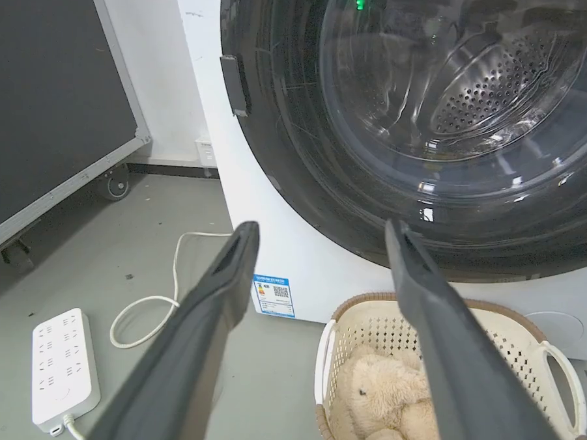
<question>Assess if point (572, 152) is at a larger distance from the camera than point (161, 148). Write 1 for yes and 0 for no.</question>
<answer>0</answer>
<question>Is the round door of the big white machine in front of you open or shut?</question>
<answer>The round door is shut.</answer>
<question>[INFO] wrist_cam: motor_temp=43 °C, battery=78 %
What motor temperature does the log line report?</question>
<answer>The log line reports a motor temperature of 43 °C.</answer>
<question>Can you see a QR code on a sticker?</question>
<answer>Yes, on the blue and white sticker.</answer>
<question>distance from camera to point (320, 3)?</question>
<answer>about 30.6 cm</answer>
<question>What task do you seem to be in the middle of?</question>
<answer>Doing laundry, it seems, with a soft toy.</answer>
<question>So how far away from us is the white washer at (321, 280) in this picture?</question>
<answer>about 52.9 cm</answer>
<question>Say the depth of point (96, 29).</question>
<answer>about 91.4 cm</answer>
